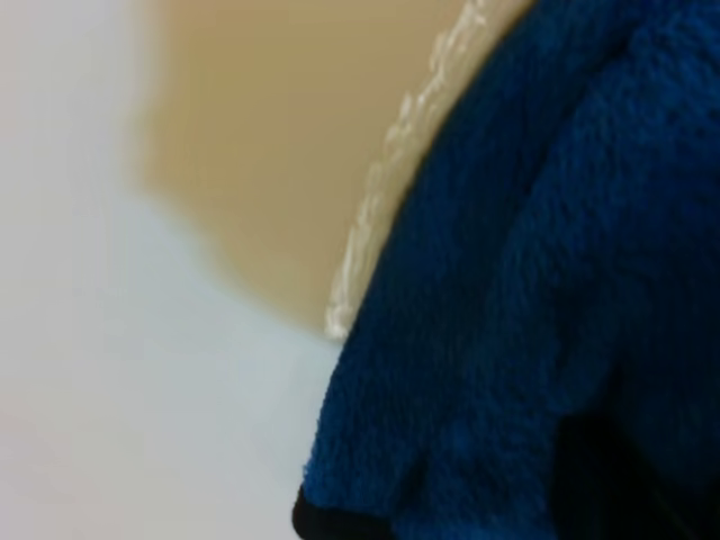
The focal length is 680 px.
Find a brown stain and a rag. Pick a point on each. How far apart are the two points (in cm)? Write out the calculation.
Brown stain: at (270, 147), depth ≈ 12.0 cm
Rag: at (528, 304), depth ≈ 11.9 cm
Gap in the image plane ≈ 5.2 cm
Depth gap = 12.0 - 11.9 = 0.1 cm
Distance = sqrt(gap in the image plane^2 + depth gap^2) = sqrt(5.2^2 + 0.1^2) = 5.2 cm
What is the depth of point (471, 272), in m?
0.12
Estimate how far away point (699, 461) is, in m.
0.11
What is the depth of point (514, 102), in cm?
11.1
